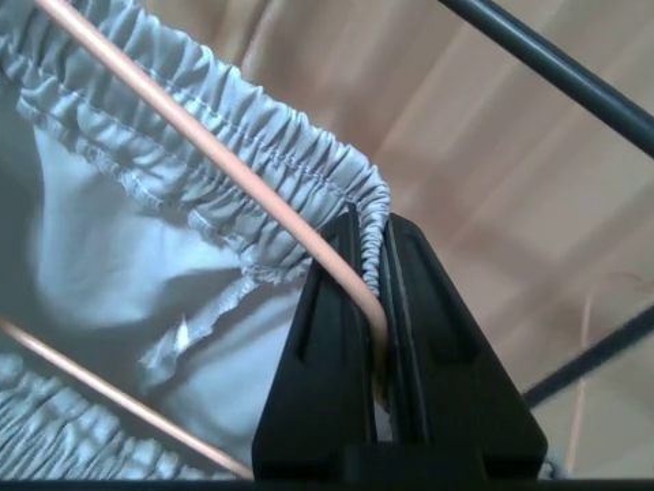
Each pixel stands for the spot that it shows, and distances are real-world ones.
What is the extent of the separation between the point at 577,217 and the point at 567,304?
0.150 meters

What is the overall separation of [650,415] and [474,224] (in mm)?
446

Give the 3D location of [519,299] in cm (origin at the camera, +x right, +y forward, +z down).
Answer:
(32.3, 72.8, 9.0)

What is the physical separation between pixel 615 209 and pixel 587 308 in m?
0.167

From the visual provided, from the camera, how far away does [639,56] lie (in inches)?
21.32

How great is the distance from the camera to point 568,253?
2.188 feet

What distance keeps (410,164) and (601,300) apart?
1.206 feet

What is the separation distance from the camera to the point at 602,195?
615 millimetres

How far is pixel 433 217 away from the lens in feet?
2.389

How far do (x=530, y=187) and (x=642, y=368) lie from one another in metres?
0.356

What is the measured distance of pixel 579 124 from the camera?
591 millimetres

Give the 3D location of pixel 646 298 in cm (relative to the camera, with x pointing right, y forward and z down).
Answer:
(48.7, 65.2, 8.0)

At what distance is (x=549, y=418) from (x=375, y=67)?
69.1cm

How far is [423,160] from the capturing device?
694 mm

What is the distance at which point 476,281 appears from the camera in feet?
2.452

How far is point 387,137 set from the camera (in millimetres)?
700

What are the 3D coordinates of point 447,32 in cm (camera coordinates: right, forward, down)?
(16.7, 60.3, -29.5)

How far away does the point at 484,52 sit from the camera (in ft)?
1.964
